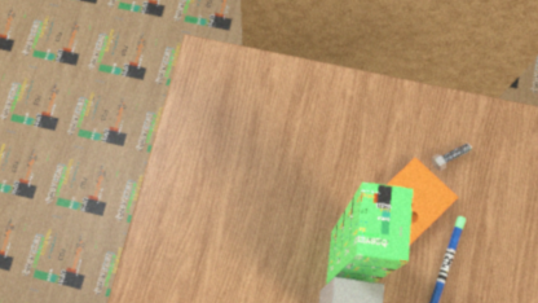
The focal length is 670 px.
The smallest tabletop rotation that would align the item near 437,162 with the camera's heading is 58 degrees.
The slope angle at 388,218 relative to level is 0 degrees.
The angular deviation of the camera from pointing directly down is 17 degrees.
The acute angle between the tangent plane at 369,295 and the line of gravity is 90 degrees.
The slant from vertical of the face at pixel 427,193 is 90 degrees.
